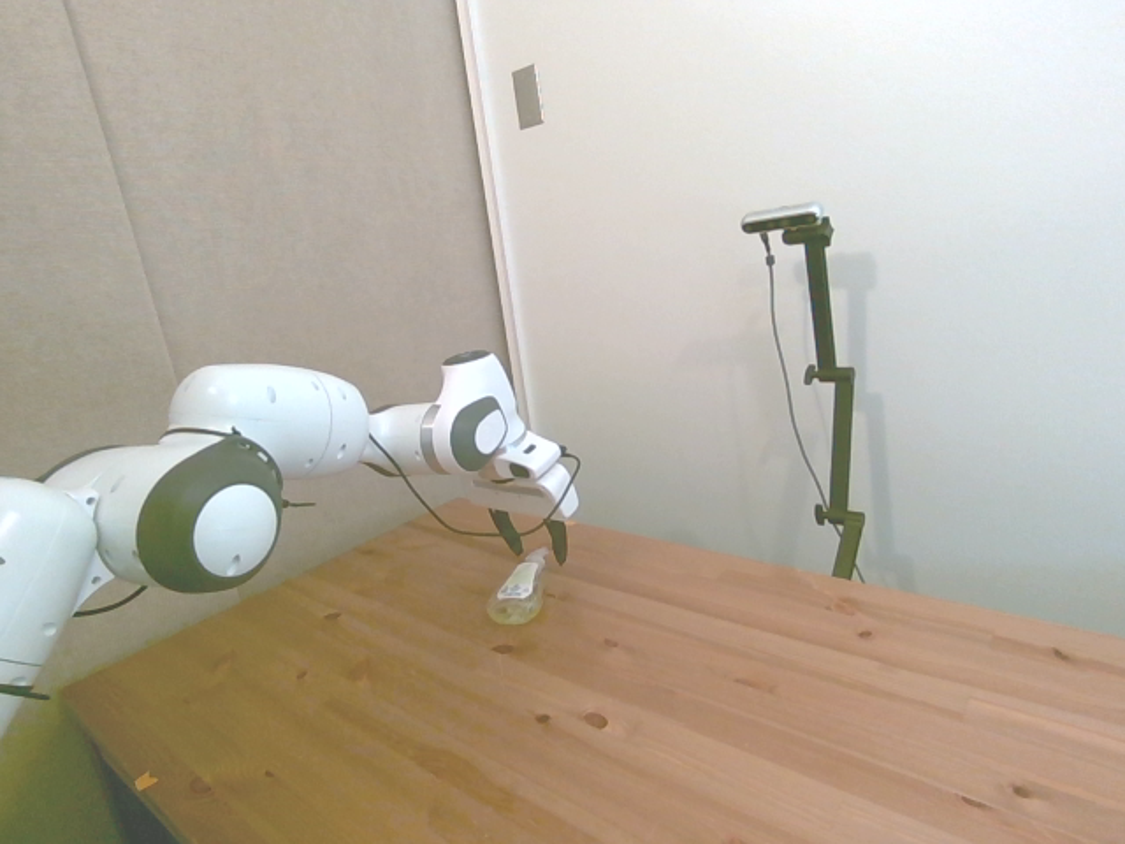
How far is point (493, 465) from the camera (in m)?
0.965
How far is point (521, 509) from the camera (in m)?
1.021
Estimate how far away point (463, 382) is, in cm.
89.7
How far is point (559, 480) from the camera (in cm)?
96.0
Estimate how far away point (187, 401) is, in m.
0.581
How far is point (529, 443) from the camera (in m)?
0.978
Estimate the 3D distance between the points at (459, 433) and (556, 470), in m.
0.172
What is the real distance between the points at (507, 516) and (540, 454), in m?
0.166
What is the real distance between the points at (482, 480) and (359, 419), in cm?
37.6
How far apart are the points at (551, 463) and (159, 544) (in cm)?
54.0
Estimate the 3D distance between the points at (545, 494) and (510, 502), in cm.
7.9
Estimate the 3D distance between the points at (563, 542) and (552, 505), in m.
0.092
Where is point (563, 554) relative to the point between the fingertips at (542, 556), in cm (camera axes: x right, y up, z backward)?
3.3, 1.0, 3.9
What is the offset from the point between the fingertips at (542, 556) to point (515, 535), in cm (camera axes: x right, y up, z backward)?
-4.2, 3.1, -1.1
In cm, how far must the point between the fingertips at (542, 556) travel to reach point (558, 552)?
5.6
